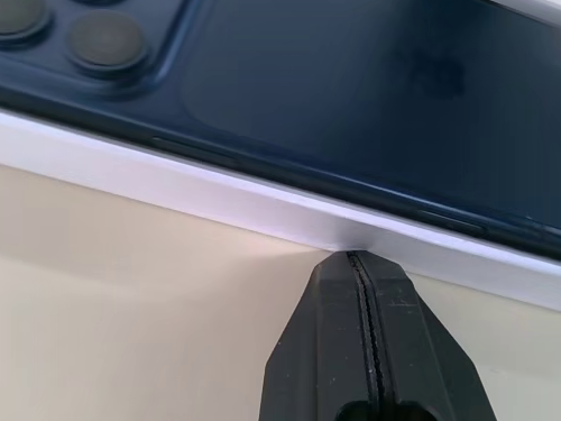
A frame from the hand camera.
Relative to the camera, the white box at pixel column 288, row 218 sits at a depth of 9.1cm.
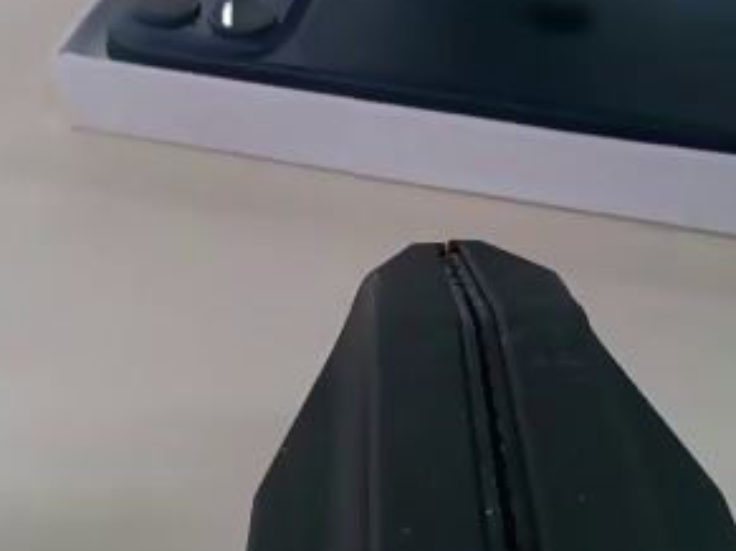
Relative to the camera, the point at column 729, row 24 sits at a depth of 23.1cm.
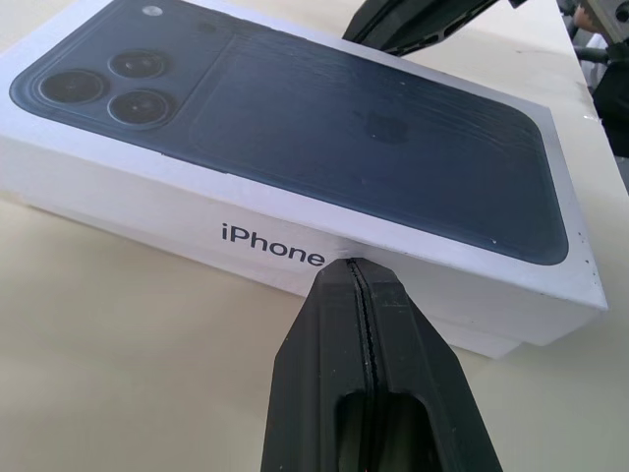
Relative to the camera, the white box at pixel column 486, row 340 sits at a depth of 12.0cm.
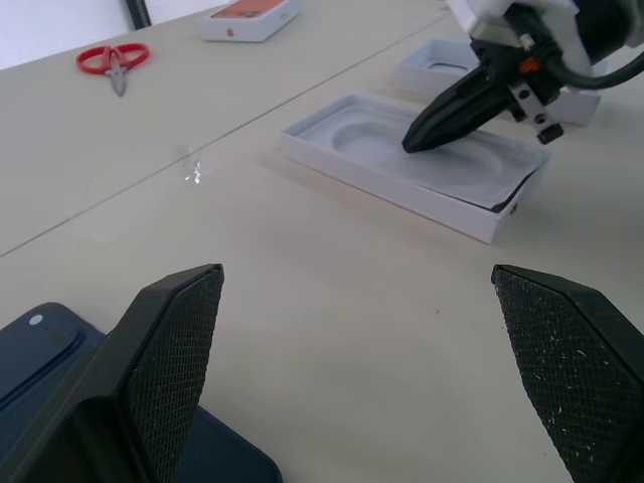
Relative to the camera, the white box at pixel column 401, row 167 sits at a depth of 28.3cm.
